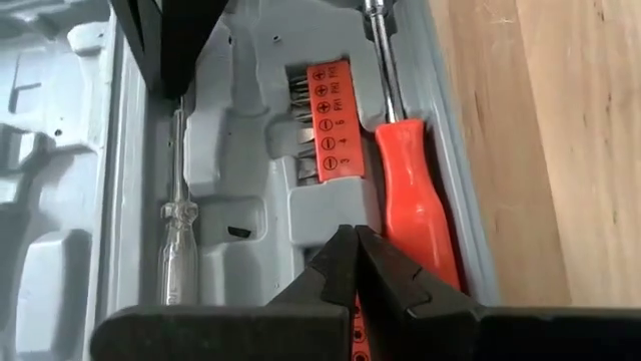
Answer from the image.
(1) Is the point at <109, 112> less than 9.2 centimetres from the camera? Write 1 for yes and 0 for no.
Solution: 0
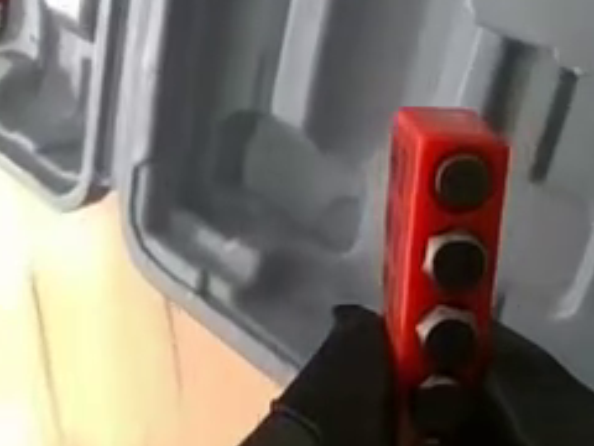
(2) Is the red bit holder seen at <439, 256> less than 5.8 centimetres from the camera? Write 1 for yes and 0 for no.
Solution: 0
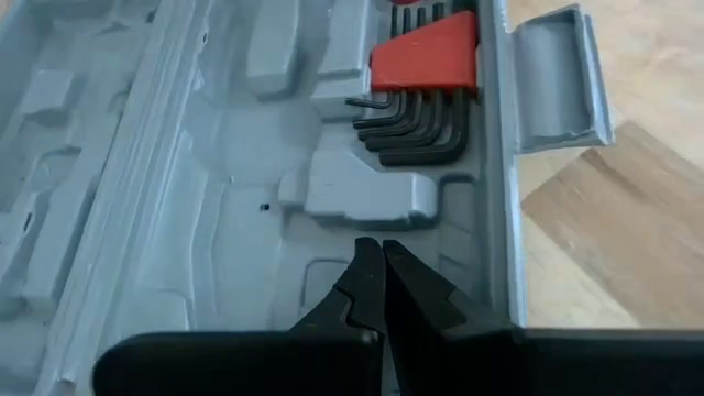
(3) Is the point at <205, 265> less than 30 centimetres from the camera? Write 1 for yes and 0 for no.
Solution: 1
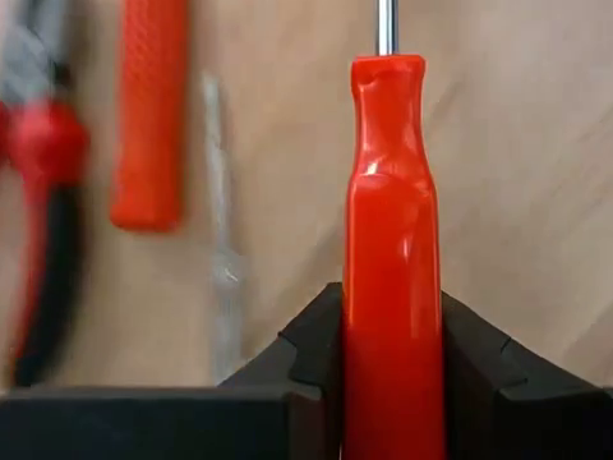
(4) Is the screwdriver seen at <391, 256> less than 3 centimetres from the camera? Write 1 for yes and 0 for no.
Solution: 0
